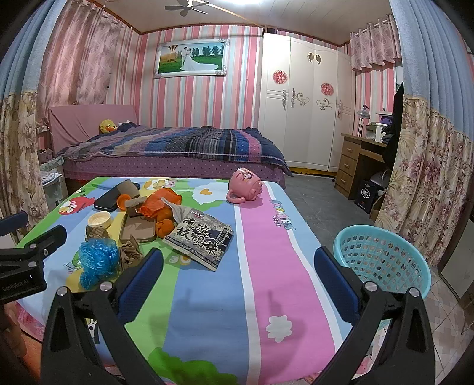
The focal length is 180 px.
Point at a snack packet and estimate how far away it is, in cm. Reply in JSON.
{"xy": [200, 240], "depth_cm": 29.2}
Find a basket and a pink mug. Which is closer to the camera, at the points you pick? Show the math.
Basket: at (382, 258), depth ≈ 34.1 cm
Pink mug: at (245, 185), depth ≈ 47.1 cm
Depths: 34.1 < 47.1
Closer to the camera: basket
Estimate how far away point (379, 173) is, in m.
1.539
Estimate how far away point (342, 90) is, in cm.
218.1
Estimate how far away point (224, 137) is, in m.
1.360
